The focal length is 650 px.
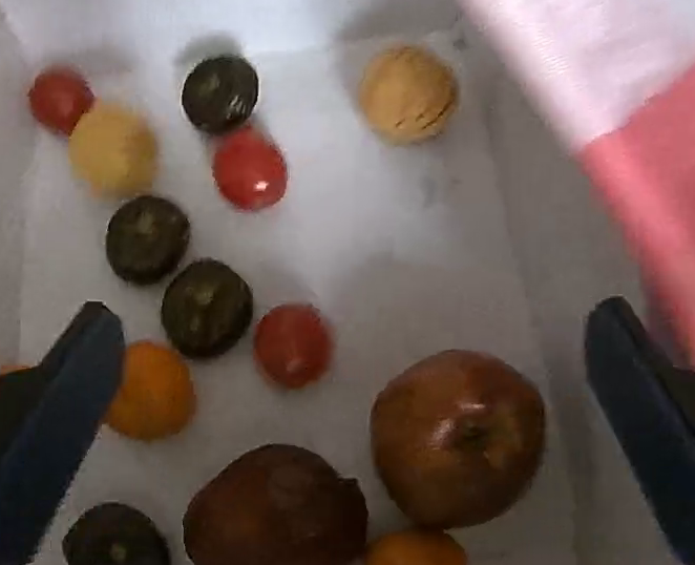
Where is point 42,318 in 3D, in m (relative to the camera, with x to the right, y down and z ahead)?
(-0.147, 0.023, 0.292)

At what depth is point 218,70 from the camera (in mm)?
301

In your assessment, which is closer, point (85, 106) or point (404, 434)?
point (404, 434)

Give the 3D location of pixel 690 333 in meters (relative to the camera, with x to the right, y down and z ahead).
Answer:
(0.068, 0.013, 0.117)

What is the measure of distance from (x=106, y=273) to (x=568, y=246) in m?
0.21

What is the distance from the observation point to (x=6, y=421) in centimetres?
7.9

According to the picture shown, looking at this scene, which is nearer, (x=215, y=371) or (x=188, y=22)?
(x=215, y=371)

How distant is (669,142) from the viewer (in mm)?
113

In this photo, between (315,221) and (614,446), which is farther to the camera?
(315,221)

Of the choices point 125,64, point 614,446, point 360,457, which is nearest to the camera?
point 614,446

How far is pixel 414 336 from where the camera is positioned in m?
0.28

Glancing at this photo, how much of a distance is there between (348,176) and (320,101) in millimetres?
47

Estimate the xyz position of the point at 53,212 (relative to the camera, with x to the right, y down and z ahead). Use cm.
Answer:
(-15.2, -3.0, 31.0)

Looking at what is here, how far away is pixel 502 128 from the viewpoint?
285 mm

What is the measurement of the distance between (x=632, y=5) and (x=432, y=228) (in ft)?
0.62

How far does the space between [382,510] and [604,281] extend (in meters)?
0.13

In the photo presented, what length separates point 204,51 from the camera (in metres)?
0.33

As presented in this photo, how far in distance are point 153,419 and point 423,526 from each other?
0.11m

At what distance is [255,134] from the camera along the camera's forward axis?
0.29 meters

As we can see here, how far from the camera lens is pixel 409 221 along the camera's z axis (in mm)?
299

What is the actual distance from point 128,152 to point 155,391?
0.12 m

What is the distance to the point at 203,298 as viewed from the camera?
10.52 inches

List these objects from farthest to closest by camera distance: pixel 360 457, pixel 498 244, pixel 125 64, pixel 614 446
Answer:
pixel 125 64, pixel 498 244, pixel 360 457, pixel 614 446
